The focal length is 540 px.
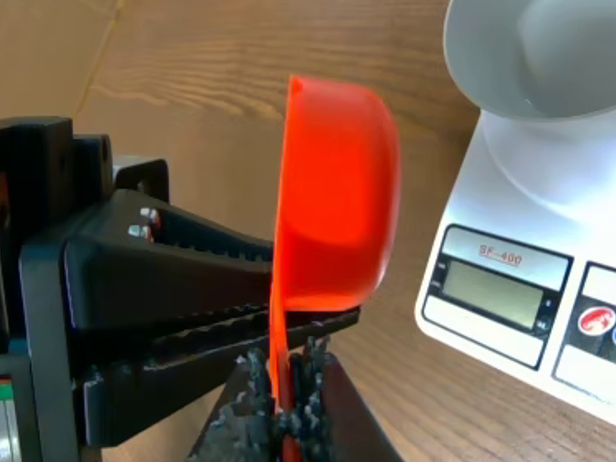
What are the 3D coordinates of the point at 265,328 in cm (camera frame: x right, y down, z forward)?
(-1.2, 2.6, 14.4)

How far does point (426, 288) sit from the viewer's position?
30.5cm

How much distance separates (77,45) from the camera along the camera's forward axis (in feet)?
2.67

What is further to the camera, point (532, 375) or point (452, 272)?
point (452, 272)

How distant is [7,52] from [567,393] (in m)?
0.83

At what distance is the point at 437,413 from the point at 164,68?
0.53 metres

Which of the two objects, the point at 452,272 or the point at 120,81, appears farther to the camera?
the point at 120,81

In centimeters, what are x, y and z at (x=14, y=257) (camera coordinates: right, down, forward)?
(-6.8, 0.6, 11.9)

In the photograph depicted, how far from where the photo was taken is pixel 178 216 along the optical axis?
0.534ft

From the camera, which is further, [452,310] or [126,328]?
[452,310]

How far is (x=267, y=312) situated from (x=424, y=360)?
0.19 m

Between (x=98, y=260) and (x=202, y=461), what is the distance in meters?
0.06

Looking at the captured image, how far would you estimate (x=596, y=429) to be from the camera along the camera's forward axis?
248 mm

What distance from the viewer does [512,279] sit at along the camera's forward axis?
0.893ft

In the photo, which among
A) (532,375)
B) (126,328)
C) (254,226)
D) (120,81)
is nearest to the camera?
(126,328)

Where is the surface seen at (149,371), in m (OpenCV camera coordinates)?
(-0.038, 0.033, 0.126)

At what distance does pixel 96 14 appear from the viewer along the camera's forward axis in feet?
2.69

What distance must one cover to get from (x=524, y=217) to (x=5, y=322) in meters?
0.23

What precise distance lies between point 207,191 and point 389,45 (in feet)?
0.71

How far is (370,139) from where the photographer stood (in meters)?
0.10

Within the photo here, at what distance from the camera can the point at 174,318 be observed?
12.9 centimetres

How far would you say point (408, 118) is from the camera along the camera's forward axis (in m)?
0.37

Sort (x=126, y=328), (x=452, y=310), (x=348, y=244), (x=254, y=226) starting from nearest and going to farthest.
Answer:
(x=348, y=244) → (x=126, y=328) → (x=452, y=310) → (x=254, y=226)
